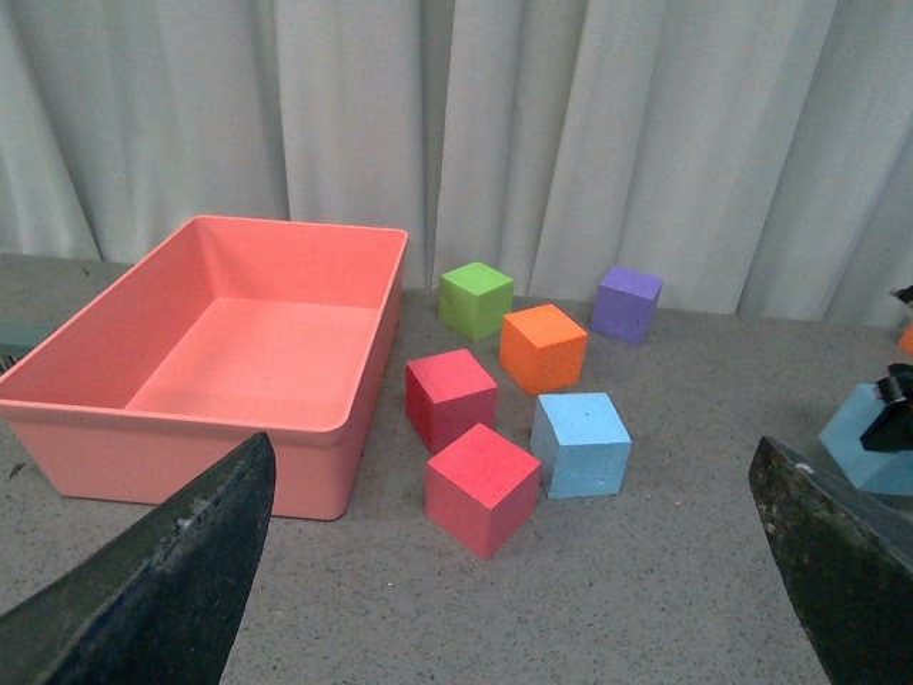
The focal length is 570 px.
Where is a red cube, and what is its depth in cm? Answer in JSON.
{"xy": [482, 478], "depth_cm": 39.5}
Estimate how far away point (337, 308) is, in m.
0.682
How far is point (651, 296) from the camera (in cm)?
62.5
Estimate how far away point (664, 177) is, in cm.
64.7
